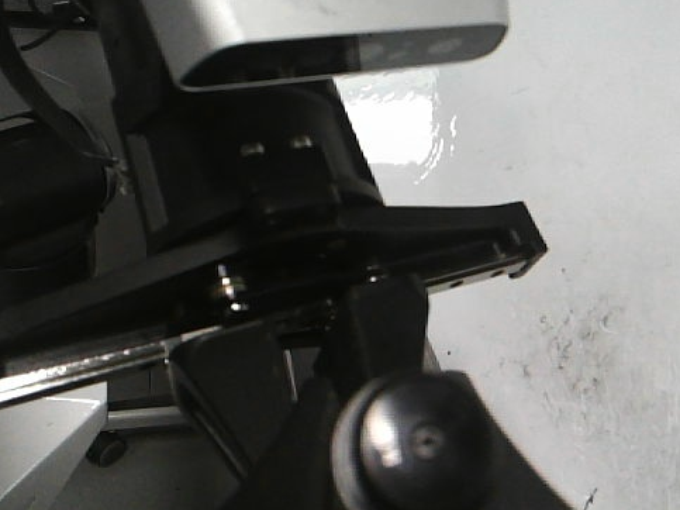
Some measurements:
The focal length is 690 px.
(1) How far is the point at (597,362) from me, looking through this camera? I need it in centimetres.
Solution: 30.7 cm
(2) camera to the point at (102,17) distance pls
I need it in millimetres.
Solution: 194 mm
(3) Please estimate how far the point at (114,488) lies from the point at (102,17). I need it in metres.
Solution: 1.258 m
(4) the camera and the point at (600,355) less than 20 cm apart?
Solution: no
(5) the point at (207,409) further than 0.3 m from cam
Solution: no
